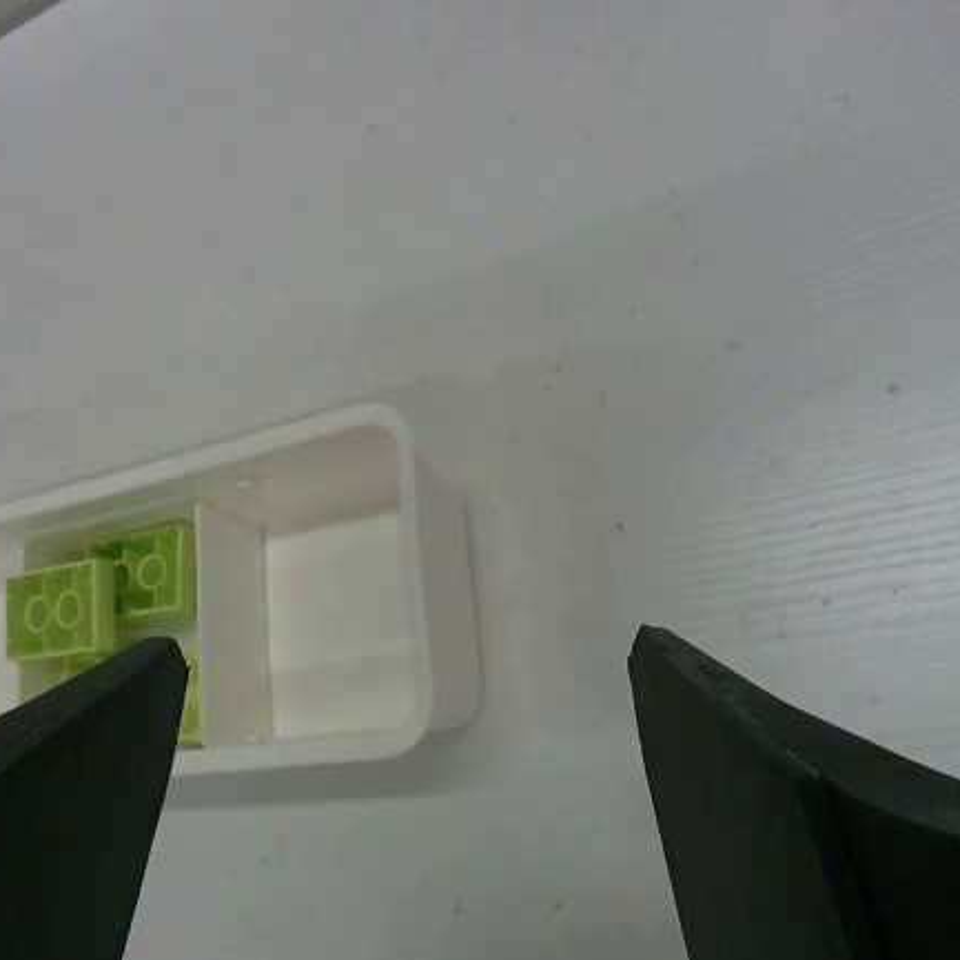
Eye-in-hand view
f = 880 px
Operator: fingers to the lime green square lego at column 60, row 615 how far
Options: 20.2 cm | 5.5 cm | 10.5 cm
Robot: 20.2 cm
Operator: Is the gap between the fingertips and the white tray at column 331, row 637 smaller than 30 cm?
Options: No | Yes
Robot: Yes
